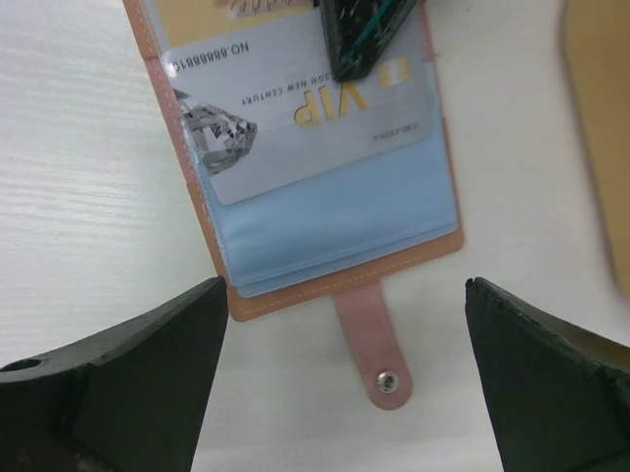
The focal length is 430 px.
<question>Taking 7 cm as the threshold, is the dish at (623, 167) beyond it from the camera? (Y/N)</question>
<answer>Y.</answer>
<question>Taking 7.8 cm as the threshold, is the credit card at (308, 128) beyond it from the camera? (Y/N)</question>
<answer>Y.</answer>
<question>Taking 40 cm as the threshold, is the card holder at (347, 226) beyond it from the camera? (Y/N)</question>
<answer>N.</answer>
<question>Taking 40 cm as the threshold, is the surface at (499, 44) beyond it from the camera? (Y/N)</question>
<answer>N.</answer>
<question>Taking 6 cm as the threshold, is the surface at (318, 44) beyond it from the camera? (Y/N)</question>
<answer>Y.</answer>
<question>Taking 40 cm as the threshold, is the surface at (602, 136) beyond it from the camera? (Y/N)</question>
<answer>N.</answer>
